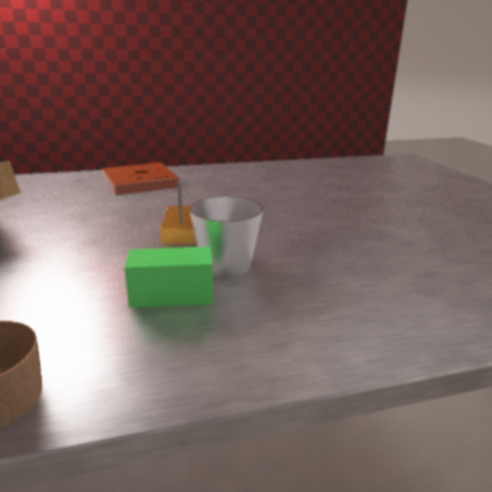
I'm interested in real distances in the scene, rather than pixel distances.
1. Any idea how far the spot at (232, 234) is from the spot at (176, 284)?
Roughly 3.3 inches
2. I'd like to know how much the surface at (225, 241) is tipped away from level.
Roughly 80 degrees
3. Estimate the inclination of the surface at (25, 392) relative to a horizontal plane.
Roughly 85 degrees
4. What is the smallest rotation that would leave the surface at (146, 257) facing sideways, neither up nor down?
Roughly 90 degrees
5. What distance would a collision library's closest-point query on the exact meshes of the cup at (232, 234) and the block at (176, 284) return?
Roughly 0.5 inches
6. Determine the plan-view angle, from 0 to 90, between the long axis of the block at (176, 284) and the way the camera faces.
Roughly 82 degrees
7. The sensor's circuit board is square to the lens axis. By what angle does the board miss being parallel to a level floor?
Roughly 64 degrees
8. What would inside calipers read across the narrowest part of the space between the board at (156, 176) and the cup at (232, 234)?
Roughly 11.3 inches
